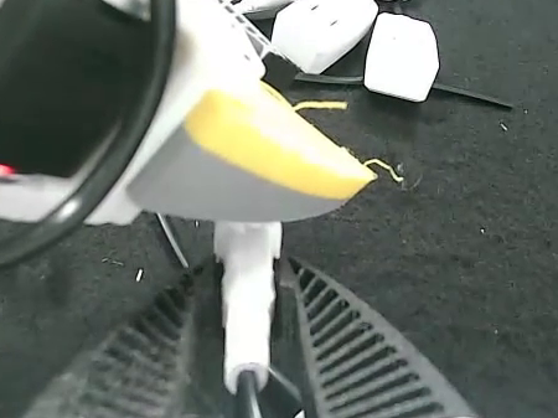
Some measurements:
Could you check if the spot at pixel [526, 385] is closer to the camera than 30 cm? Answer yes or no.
yes

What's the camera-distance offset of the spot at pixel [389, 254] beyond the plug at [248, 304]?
10.4 cm

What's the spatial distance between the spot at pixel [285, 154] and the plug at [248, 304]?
3.5 cm

